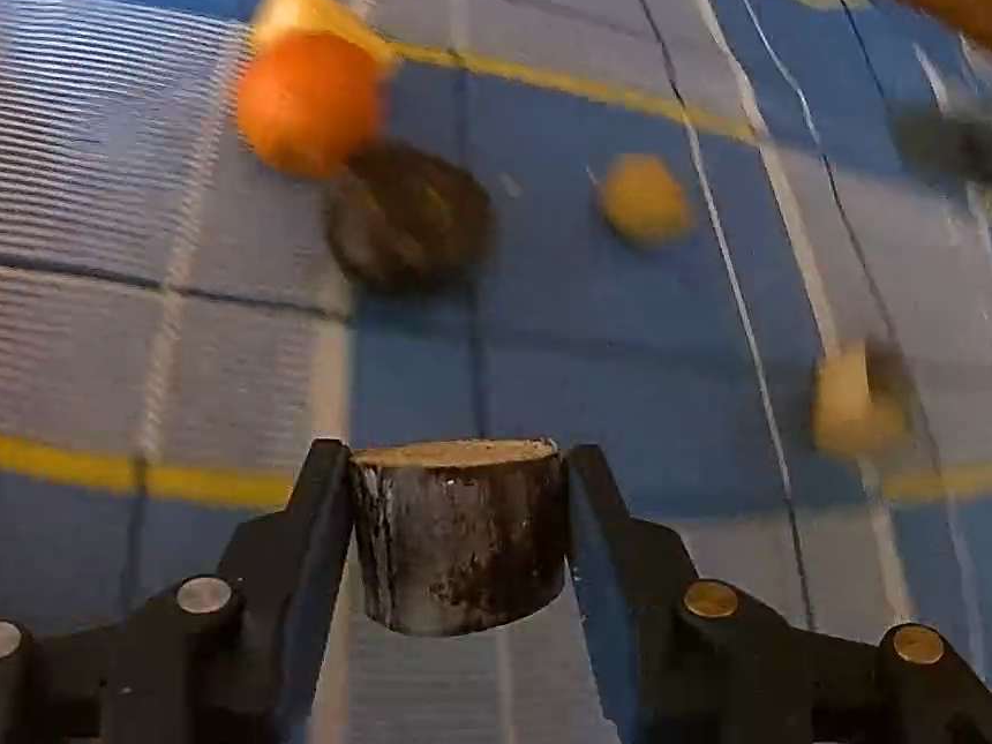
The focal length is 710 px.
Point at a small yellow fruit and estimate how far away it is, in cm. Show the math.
Position in the image: (641, 196)
Edge pixels: (615, 161), (669, 241)
Size in pixels = sqrt((669 - 615)**2 + (241 - 161)**2) = 97 px
Actual size ~ 3.0 cm
Distance = focal length * actual size / size in pixels = 710 * 3.0 / 97 = 22.0 cm
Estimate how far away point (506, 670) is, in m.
0.137
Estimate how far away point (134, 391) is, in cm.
14.6
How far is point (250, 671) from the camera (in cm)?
6.6
